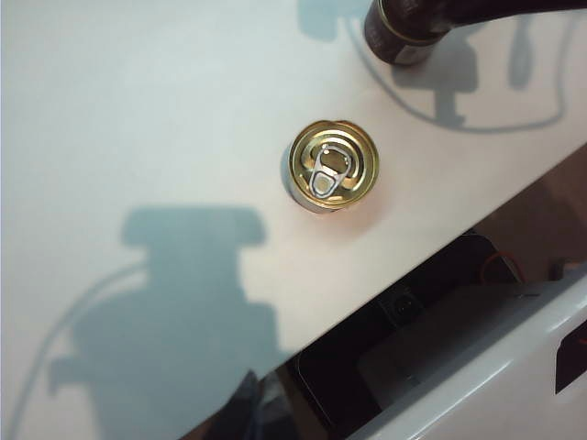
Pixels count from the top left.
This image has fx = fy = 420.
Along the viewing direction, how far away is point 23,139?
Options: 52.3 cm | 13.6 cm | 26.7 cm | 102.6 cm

26.7 cm

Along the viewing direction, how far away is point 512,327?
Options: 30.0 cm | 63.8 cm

30.0 cm

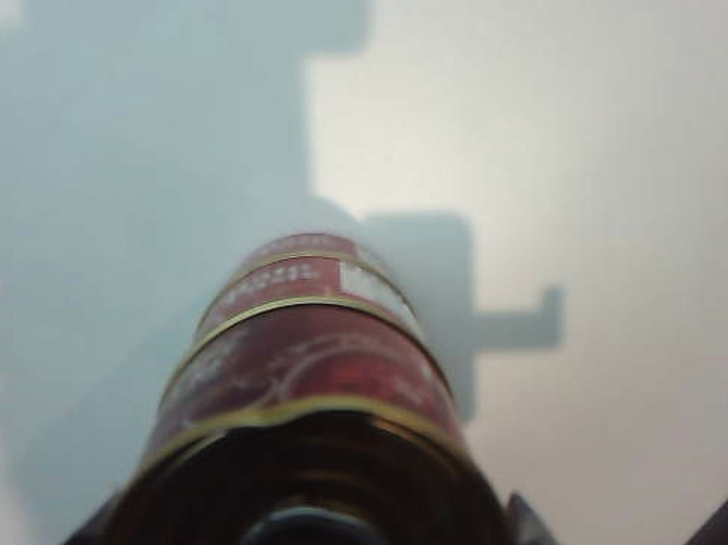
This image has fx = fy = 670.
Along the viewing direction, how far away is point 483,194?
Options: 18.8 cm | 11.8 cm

18.8 cm

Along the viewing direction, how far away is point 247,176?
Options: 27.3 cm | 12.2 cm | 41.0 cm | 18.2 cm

18.2 cm

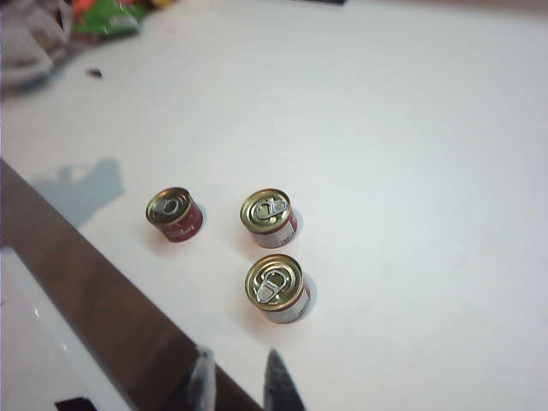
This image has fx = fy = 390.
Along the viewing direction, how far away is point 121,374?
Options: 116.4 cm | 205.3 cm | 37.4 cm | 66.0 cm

37.4 cm

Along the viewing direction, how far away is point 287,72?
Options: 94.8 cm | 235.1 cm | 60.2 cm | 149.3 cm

60.2 cm

